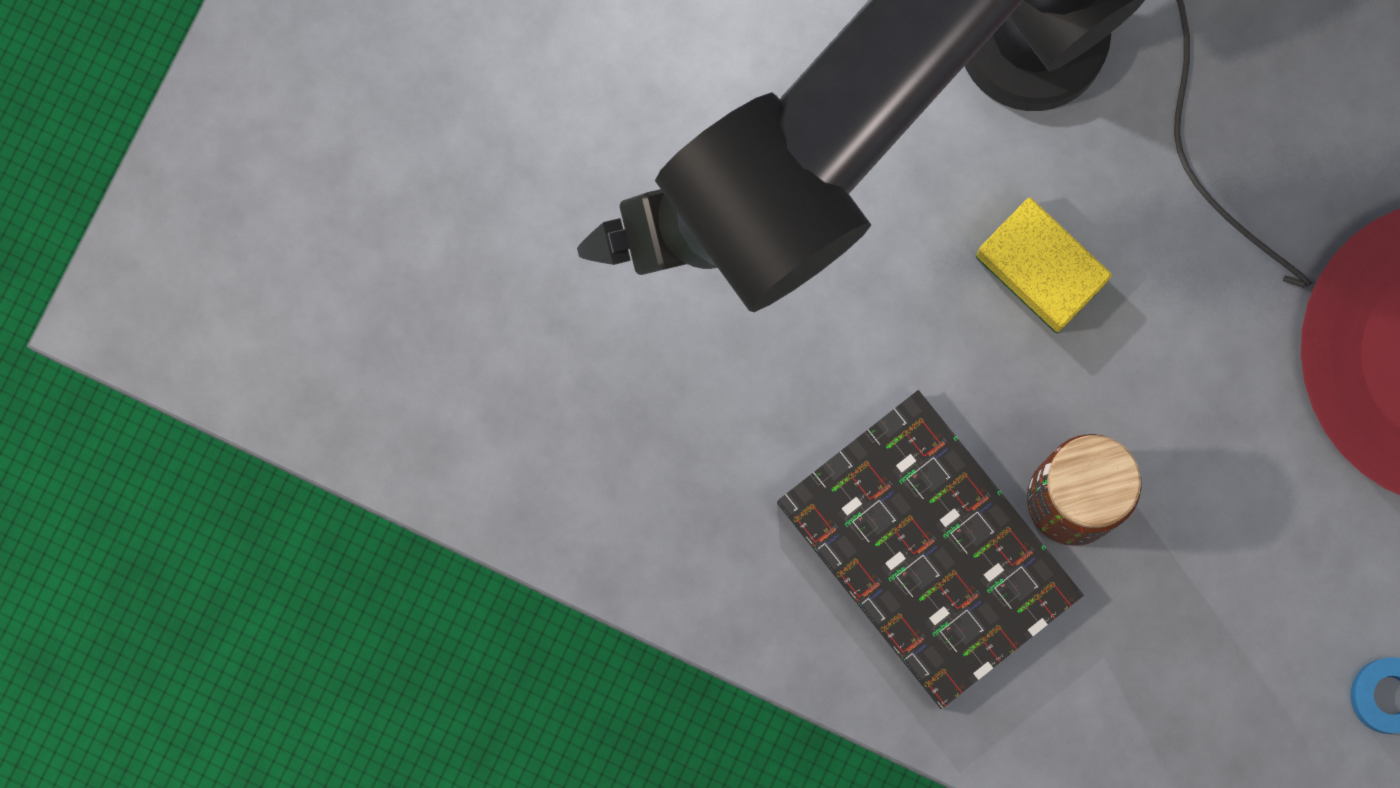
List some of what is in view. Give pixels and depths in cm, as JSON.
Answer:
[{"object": "book", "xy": [929, 549], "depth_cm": 256.8}]

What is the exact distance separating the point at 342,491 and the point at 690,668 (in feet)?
3.138

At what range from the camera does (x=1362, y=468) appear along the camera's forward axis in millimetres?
2583

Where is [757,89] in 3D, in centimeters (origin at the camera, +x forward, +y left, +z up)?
(265.0, -4.9, 25.8)

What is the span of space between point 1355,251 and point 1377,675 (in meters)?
0.353

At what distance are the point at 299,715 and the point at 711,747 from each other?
460mm

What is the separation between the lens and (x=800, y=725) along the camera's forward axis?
3.477 m

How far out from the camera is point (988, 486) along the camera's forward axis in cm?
257.6

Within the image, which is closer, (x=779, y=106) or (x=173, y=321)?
(x=779, y=106)

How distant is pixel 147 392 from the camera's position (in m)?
2.612

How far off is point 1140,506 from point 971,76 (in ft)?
1.278

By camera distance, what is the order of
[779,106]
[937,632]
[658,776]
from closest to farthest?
[779,106]
[937,632]
[658,776]

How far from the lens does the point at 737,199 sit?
195.7 cm

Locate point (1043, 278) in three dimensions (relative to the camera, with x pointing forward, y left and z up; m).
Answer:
(2.590, -0.285, 0.096)

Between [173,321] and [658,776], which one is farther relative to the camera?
[658,776]

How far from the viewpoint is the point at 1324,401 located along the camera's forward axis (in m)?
2.595

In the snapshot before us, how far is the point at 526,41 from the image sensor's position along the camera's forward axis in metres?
2.655

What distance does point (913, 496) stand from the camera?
8.445ft
